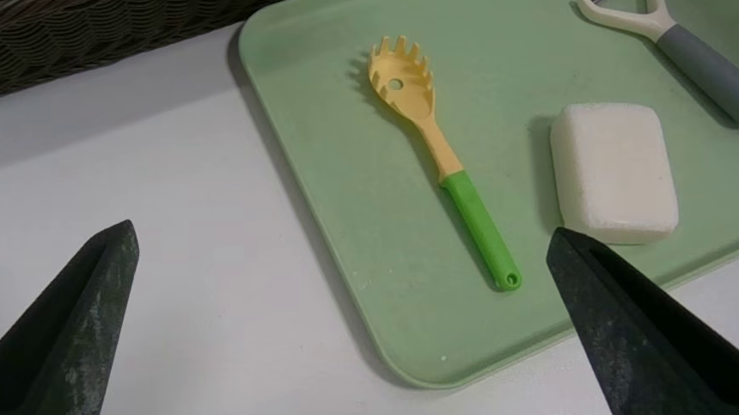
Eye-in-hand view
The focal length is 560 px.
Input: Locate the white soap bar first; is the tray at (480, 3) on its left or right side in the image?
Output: left
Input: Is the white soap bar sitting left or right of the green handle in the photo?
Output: right
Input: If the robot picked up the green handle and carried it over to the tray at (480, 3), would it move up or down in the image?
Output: up
